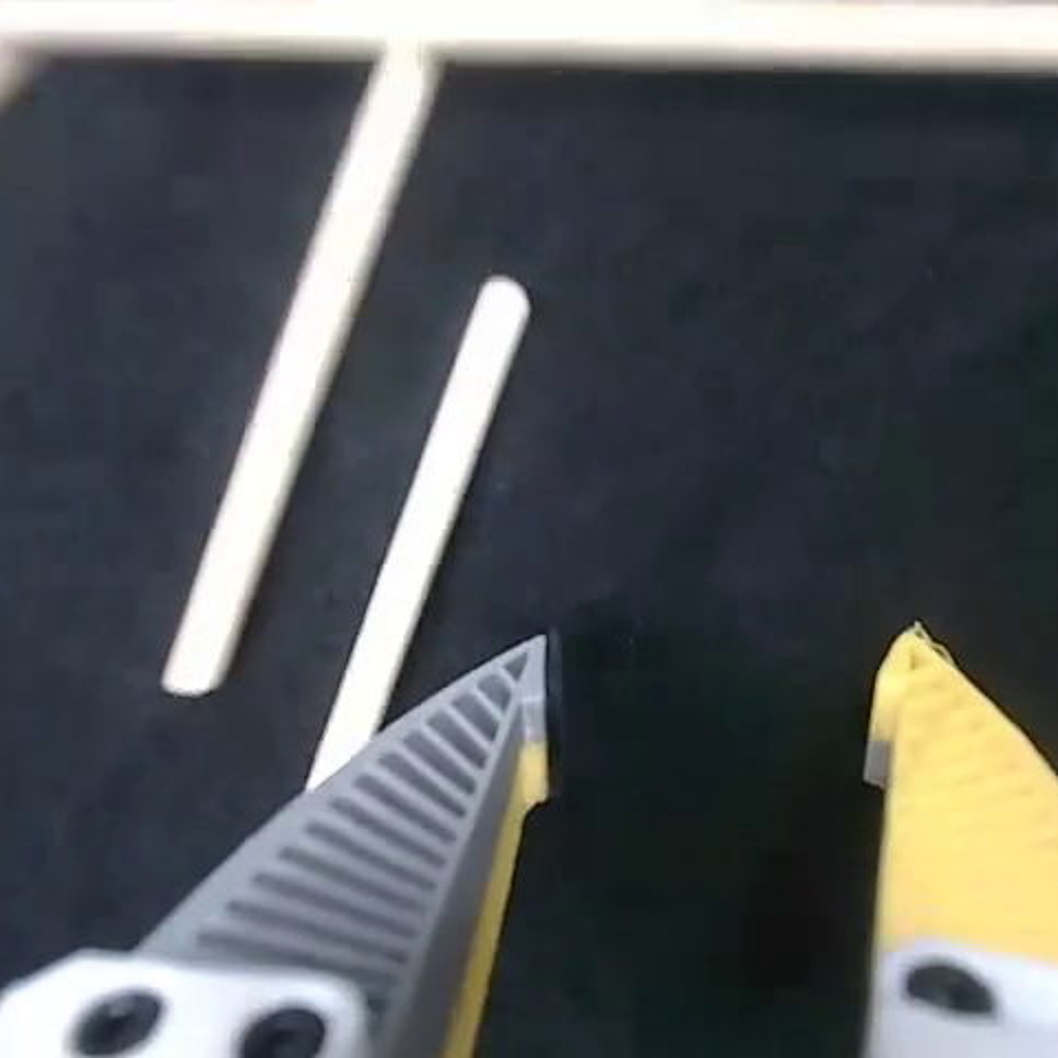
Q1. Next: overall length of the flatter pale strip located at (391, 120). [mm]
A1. Approx. 84 mm

